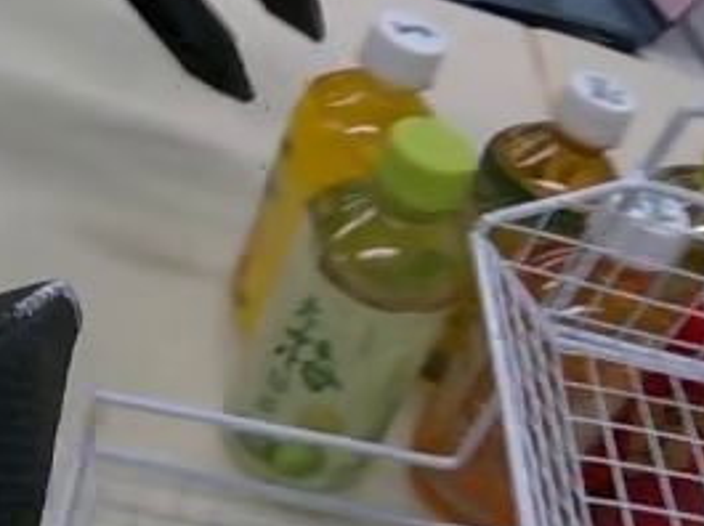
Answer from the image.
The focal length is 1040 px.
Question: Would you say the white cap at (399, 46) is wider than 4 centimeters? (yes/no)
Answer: No.

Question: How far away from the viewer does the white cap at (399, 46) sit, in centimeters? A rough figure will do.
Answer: Looks like 38 centimeters.

